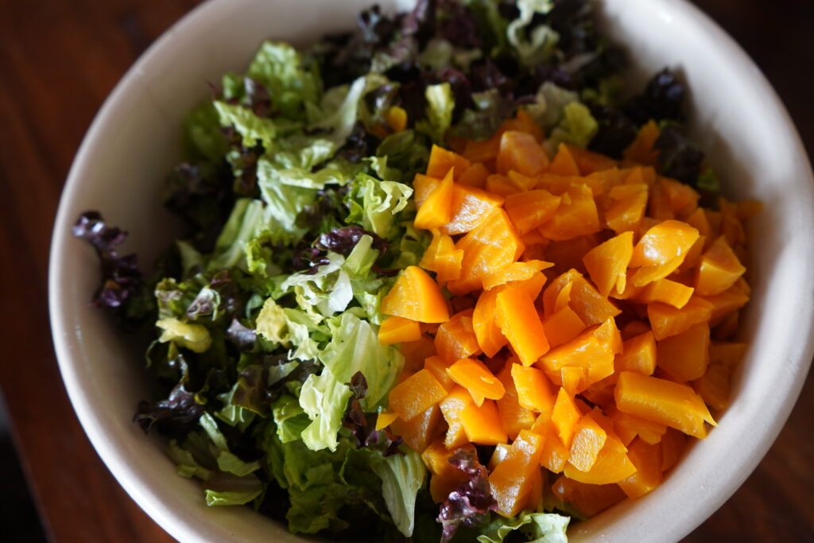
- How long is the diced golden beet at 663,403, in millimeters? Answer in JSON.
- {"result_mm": 33}
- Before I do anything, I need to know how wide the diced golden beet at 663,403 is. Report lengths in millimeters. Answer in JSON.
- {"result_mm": 14}
